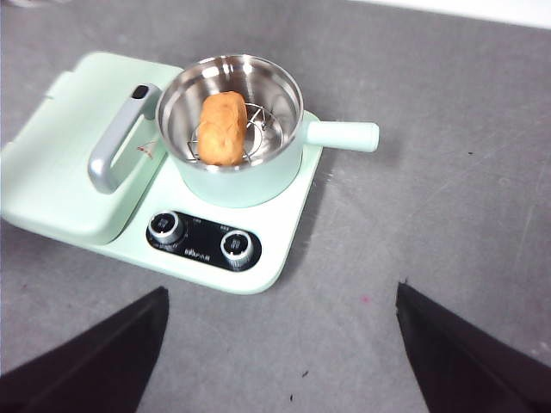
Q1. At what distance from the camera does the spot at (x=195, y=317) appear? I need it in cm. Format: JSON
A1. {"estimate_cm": 44.8}

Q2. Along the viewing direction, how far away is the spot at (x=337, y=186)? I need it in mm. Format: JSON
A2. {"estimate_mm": 524}

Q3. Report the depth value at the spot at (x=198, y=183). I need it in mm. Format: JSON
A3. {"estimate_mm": 419}

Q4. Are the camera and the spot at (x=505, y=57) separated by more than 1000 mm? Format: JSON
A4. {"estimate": false}

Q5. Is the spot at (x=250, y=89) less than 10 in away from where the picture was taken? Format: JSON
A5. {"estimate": false}

